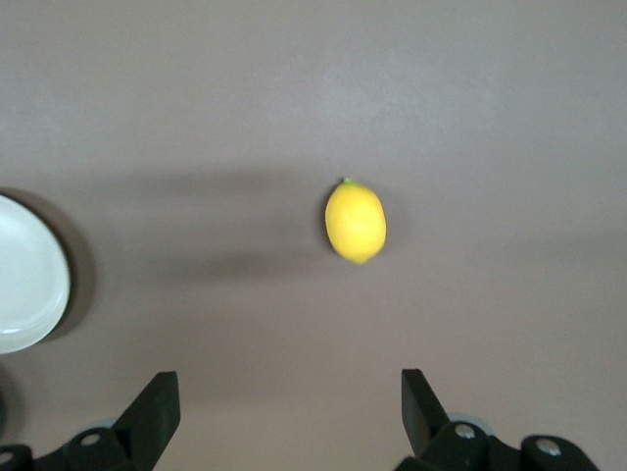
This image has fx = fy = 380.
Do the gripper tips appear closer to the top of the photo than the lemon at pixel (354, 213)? No.
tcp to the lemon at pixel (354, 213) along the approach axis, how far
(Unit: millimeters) I'd say 233 millimeters.
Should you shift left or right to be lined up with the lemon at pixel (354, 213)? From what I can see, right.
